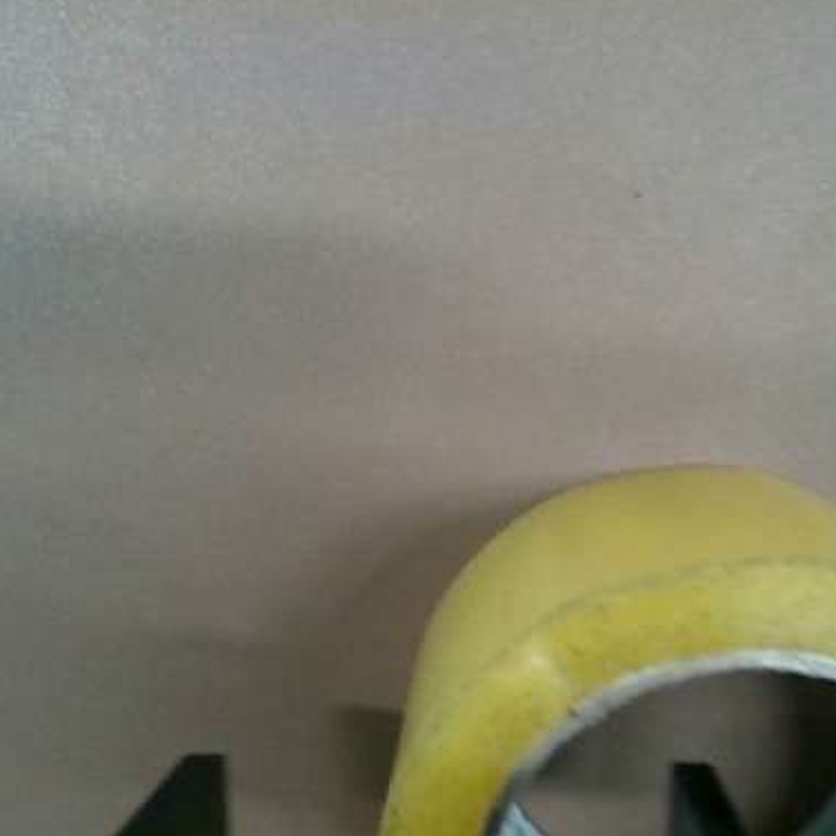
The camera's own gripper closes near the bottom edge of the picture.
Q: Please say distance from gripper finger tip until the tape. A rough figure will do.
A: Looks like 80 millimetres.
